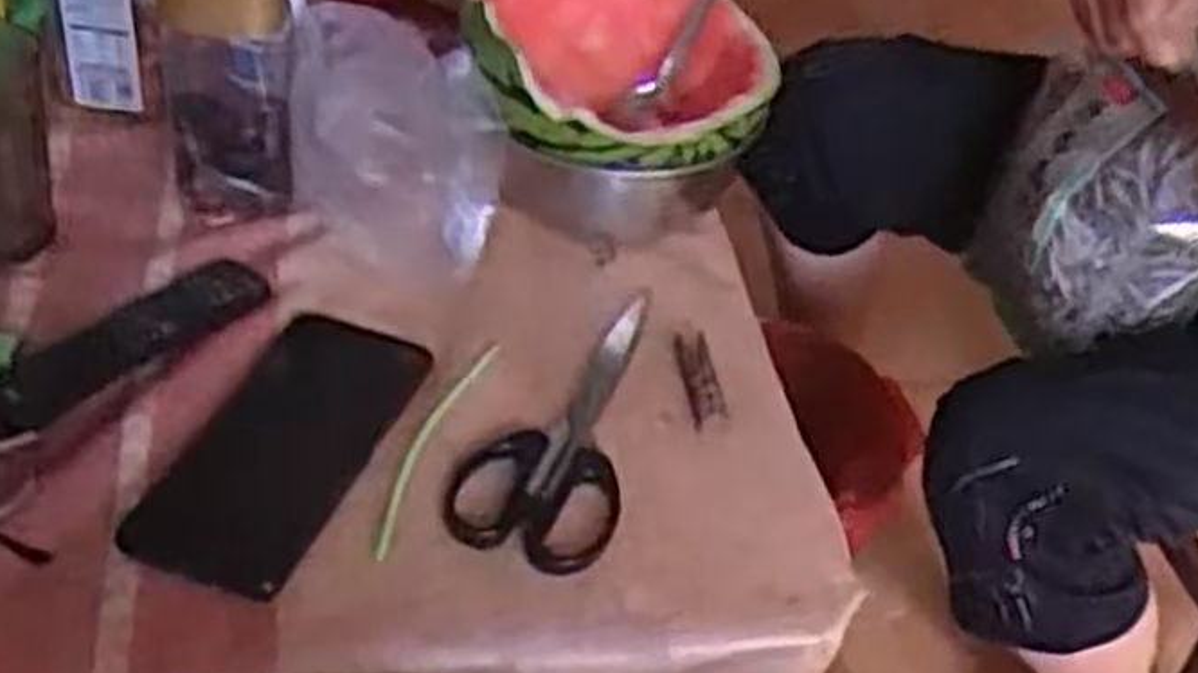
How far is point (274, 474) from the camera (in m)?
0.65
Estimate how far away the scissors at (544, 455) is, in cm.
69.0
